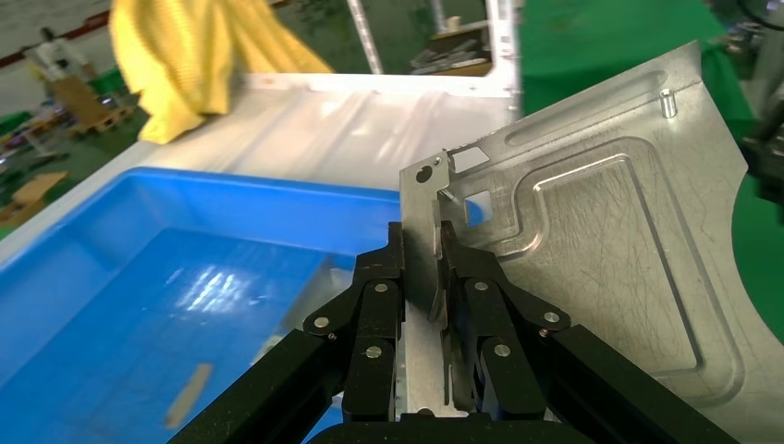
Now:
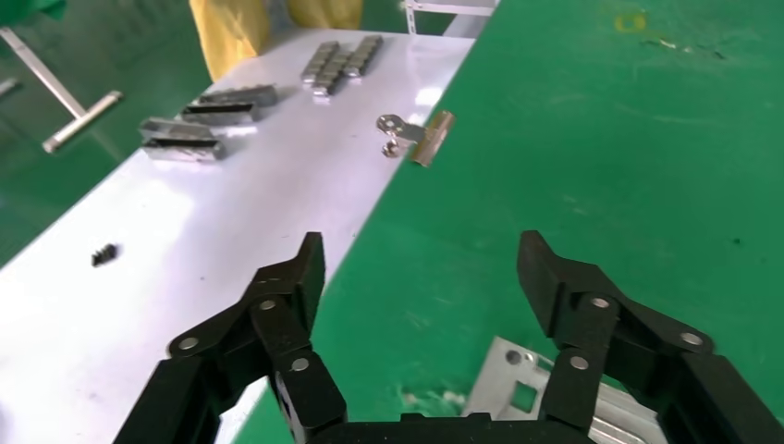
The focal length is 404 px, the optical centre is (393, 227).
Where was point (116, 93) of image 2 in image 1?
hidden
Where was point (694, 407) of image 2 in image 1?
on the gripper
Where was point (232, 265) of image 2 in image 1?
out of view
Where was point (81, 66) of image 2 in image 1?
hidden
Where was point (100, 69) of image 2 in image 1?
hidden
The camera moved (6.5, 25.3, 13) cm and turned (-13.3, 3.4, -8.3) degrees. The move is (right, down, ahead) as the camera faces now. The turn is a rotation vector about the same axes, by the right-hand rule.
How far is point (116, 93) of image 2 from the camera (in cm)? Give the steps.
In image 1: hidden, so can't triangulate
Depth ≈ 229.9 cm
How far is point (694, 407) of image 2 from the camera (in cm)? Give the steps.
In image 1: it moves with the camera, so can't triangulate
Depth ≈ 8.7 cm
